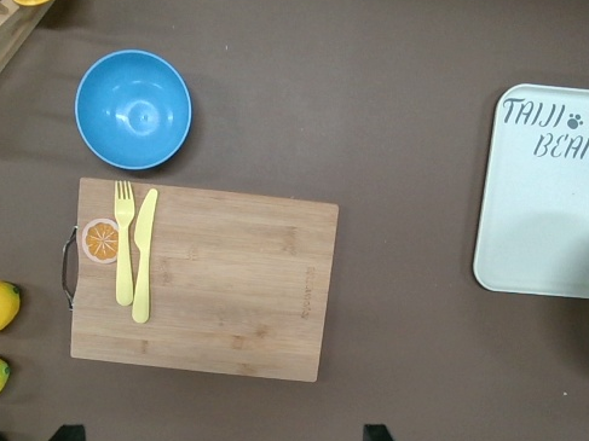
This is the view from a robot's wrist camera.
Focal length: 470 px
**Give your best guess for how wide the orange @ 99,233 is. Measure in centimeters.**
4.7 centimeters

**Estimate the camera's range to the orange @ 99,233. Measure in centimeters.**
59.5 centimeters

